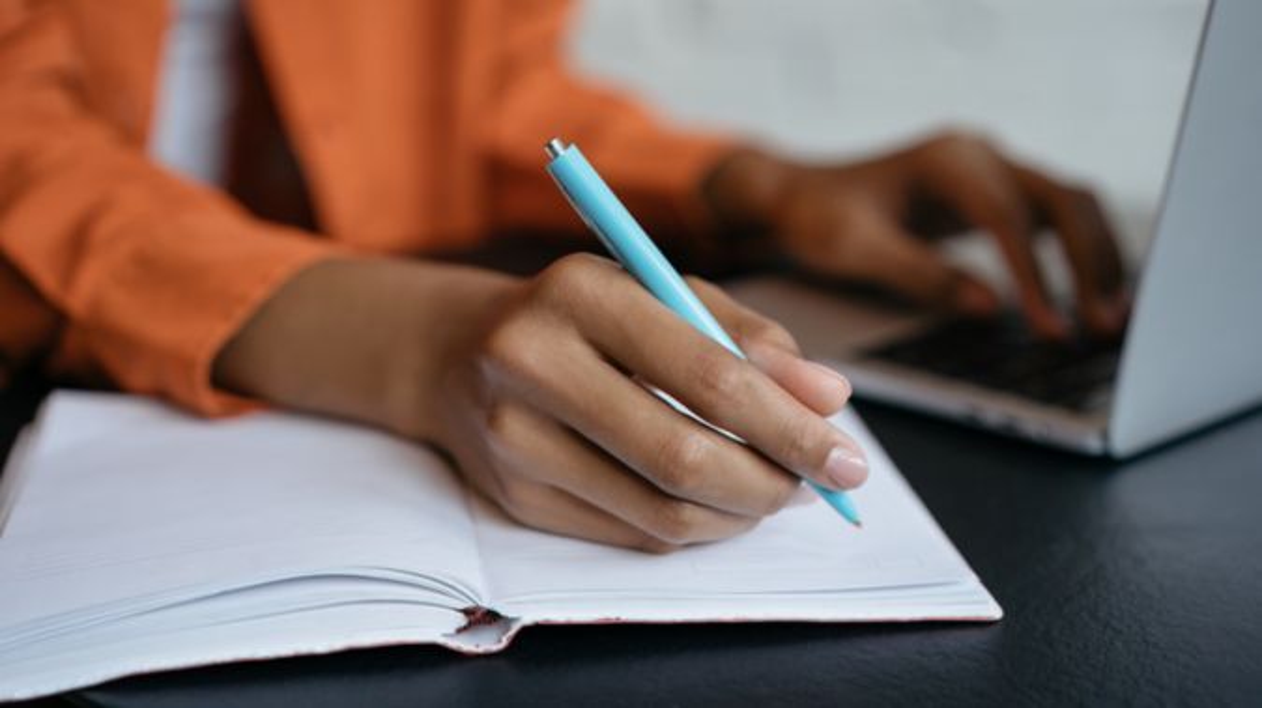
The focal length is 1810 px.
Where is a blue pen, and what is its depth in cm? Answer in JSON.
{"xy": [645, 262], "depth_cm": 49.0}
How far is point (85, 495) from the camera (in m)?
0.538
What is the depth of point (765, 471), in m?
0.489
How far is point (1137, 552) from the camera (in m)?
0.532
